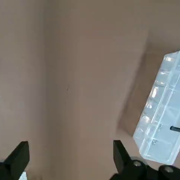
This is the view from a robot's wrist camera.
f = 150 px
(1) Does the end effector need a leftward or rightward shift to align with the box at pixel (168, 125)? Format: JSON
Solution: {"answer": "right"}
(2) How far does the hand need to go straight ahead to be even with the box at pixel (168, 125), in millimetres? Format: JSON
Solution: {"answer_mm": 301}
